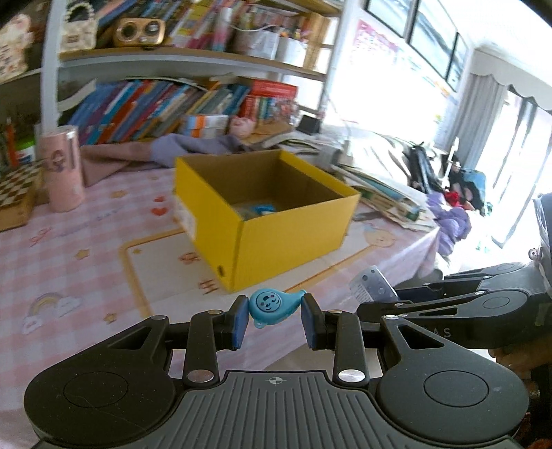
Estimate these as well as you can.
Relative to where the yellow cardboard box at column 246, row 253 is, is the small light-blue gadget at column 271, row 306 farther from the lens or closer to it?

closer

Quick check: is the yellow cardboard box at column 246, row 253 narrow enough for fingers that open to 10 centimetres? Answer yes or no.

No

